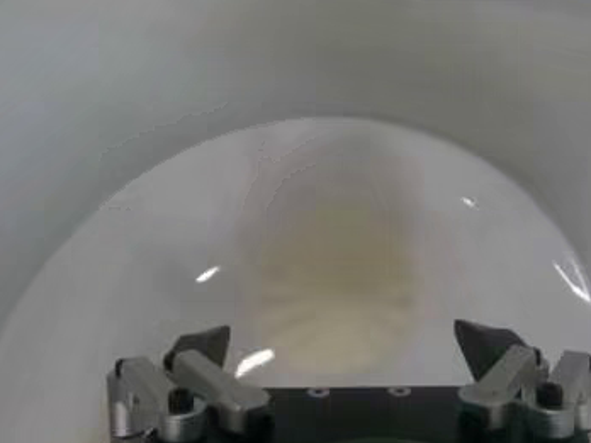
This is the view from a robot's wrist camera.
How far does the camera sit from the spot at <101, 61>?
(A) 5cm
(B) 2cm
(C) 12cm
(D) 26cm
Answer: D
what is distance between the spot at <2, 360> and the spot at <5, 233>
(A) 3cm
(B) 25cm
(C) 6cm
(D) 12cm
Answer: C
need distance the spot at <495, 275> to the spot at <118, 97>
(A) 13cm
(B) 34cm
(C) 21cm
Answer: C
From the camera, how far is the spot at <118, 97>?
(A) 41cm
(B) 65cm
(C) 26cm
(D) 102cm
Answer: C
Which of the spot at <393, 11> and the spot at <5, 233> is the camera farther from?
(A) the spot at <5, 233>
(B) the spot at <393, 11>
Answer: B
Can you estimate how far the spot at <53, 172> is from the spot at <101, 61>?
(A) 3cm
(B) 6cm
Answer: B
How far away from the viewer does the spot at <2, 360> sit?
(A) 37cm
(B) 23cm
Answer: B
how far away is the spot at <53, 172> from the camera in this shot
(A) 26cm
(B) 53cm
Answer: A
